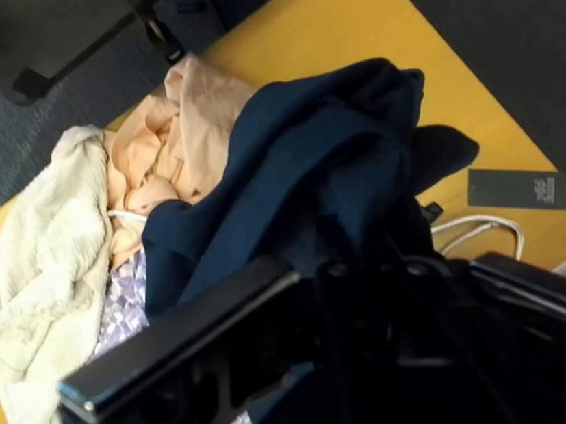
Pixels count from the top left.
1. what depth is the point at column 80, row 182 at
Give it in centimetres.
54.2 centimetres.
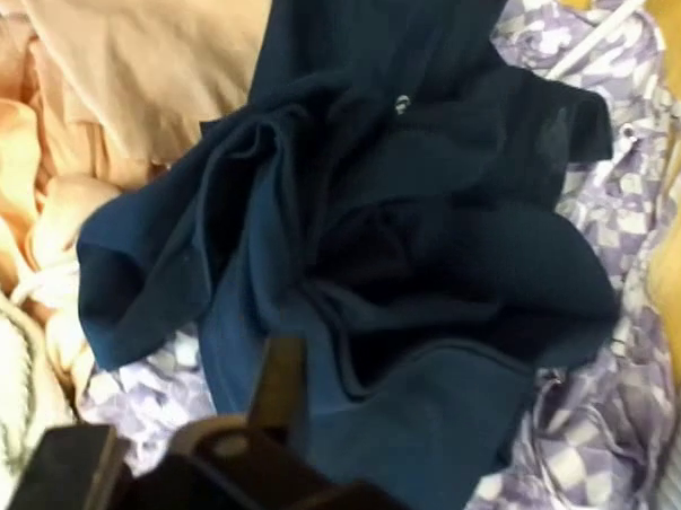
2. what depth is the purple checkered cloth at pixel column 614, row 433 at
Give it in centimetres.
38.3 centimetres.
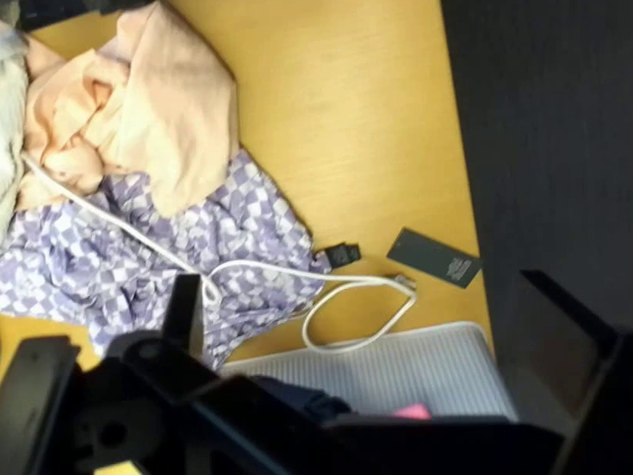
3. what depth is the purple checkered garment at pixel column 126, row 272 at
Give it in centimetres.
55.5 centimetres.
